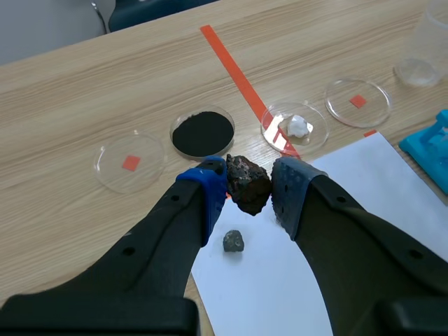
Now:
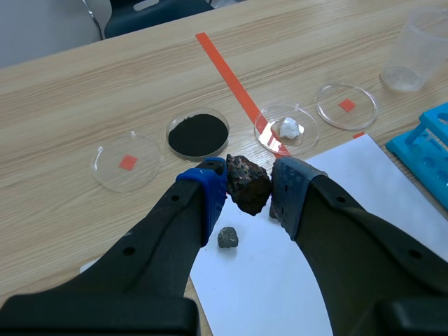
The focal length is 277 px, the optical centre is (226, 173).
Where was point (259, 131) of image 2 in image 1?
[265, 130]
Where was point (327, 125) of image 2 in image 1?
[337, 123]
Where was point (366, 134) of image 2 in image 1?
[378, 132]
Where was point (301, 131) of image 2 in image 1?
[309, 130]
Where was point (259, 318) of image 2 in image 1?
[265, 326]
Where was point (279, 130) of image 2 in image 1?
[287, 128]
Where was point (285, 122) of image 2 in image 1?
[293, 120]
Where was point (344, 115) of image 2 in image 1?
[354, 112]
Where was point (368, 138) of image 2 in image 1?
[380, 136]
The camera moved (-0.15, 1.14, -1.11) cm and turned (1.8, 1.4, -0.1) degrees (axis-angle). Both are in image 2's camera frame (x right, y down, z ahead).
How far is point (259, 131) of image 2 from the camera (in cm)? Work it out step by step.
In image 1: (265, 130)
Lens distortion: small
Without the rotation = (265, 130) rotated by (-1.8, -1.4, 0.1) degrees = (258, 139)
Disparity in y = 139 - 131 = 8 px, too small to triangulate
Depth ~ 39.1 cm
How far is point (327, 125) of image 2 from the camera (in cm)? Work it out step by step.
In image 1: (337, 123)
Lens distortion: small
Without the rotation = (337, 123) rotated by (-1.8, -1.4, 0.1) degrees = (329, 133)
Disparity in y = 133 - 125 = 8 px, too small to triangulate
Depth ~ 39.6 cm
